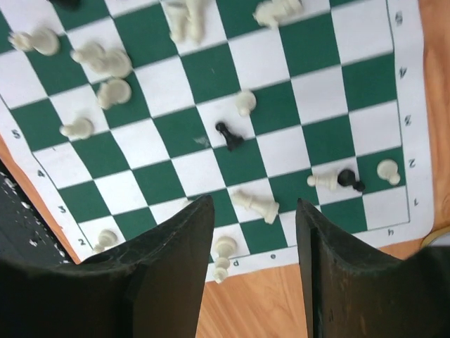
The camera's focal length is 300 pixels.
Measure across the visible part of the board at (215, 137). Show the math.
Actual size ≈ 34.6 cm
Opposite edges: (3, 137), (427, 137)
Size in pixels = 427 - 3 = 424 px
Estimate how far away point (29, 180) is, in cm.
26.5
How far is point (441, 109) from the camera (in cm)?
22.9
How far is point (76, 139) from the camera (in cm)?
24.5
